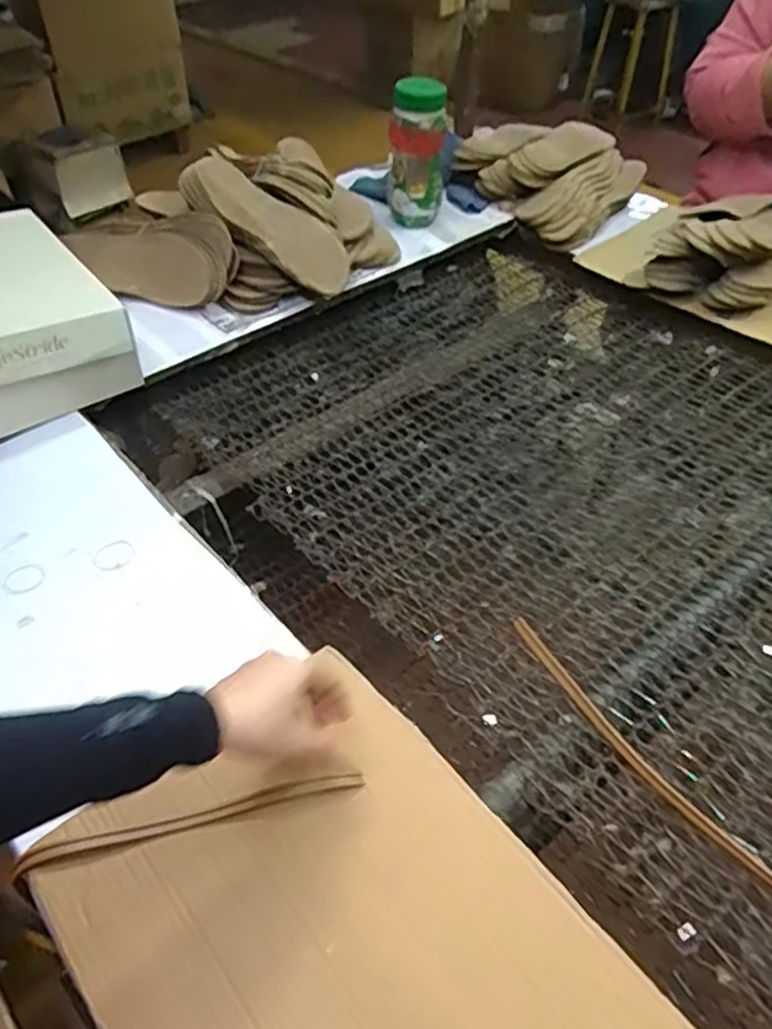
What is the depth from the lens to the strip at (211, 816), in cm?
53.9
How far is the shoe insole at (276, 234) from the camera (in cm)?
101.5
